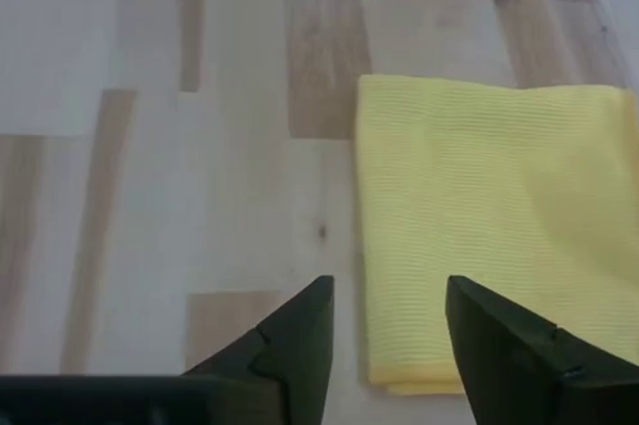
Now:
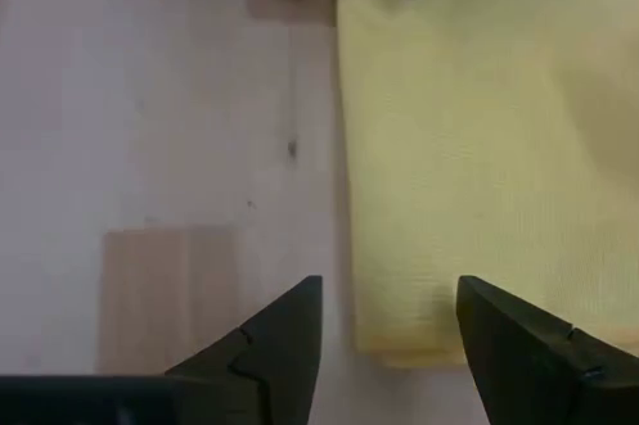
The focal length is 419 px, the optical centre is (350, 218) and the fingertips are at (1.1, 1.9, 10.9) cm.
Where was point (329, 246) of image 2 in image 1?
[349, 306]
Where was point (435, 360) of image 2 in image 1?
[432, 389]
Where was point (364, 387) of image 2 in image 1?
[374, 413]
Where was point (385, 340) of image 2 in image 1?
[390, 370]
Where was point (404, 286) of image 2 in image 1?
[405, 325]
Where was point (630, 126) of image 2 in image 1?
[571, 208]
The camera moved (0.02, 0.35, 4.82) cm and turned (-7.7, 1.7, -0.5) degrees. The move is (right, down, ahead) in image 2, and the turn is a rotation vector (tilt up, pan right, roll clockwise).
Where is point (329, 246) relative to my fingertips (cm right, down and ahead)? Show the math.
Match in image 1: (349, 306)
Lens distortion: small
Without the rotation = (349, 306) rotated by (7.7, -1.7, 0.5) degrees = (336, 248)
Shift in x = 336 - 329 = 7 px, too small to triangulate
Depth ≈ 13.2 cm
Right of the camera = (x - centre x) · depth / focal length = (329 - 350) · 13.2 / 419 = -0.7 cm
Down from the camera = (y - centre y) · depth / focal length = (246 - 218) · 13.2 / 419 = 0.9 cm
From the fingertips = (right, down, depth) - fingertips = (-0.7, 0.9, 13.2) - (1.1, 1.9, 10.9) = (-1.8, -1.0, 2.3) cm
Between the fingers? no
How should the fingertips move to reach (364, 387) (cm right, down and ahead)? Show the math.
Match in image 1: (374, 413)
Lens distortion: small
Without the rotation = (374, 413) rotated by (7.7, -1.7, 0.5) degrees = (359, 348)
Shift in y = 348 - 387 = -39 px
Pixels from centre = 348 - 218 = 130 px
Depth = (focal length · move down - pixels from centre · move ahead) / shift = (419 · 0.35 - 130 · 4.82) / (-39) = (146.65 - 626.6) / (-39) = -479.95 / (-39) = 12.3 cm
Right of the camera = (x - centre x) · depth / focal length = (364 - 350) · 12.3 / 419 = 0.4 cm
Down from the camera = (y - centre y) · depth / focal length = (387 - 218) · 12.3 / 419 = 5.0 cm
From the fingertips = (right, down, depth) - fingertips = (0.4, 5.0, 12.3) - (1.1, 1.9, 10.9) = (-0.7, 3.1, 1.4) cm
Between the fingers? no
